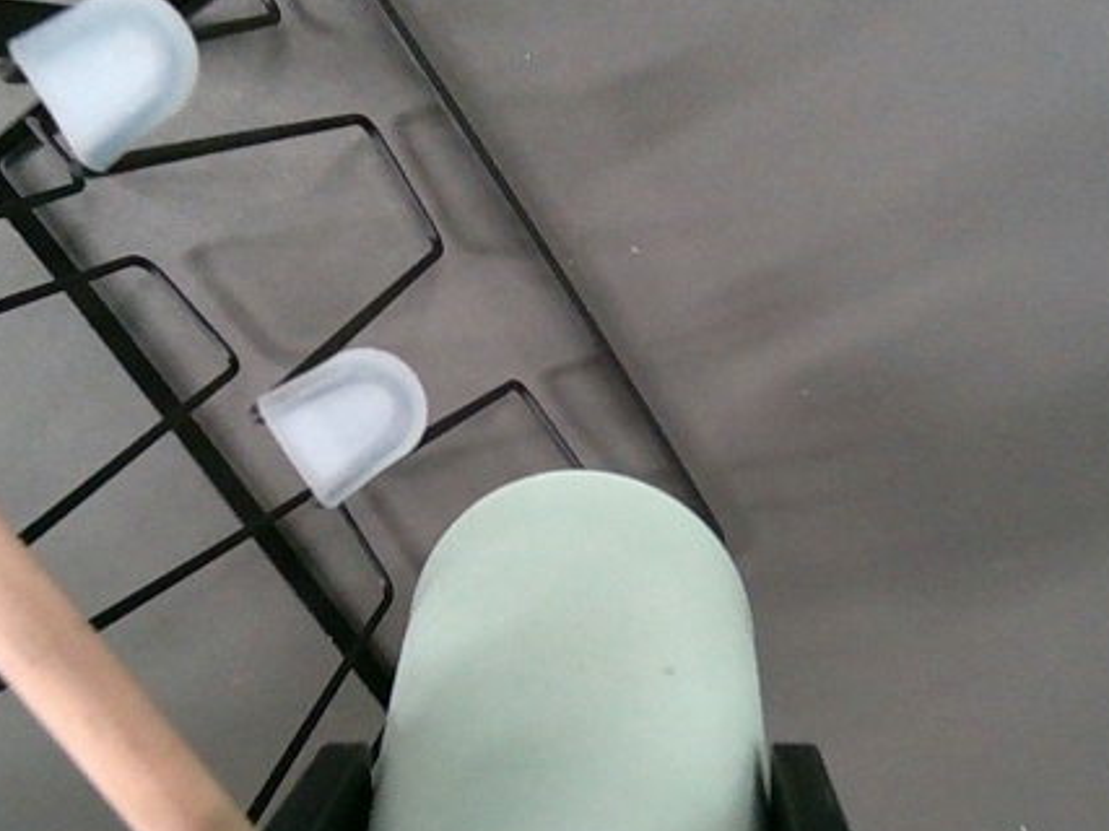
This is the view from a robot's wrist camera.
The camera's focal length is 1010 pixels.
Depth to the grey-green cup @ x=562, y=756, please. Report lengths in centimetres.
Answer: 12.8 centimetres
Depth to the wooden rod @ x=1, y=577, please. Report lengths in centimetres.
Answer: 15.0 centimetres
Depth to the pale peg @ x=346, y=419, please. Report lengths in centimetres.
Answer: 15.8 centimetres
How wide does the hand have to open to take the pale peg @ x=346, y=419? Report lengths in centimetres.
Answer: 2.5 centimetres
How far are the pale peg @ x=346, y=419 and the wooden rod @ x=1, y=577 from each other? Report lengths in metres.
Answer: 0.056 metres
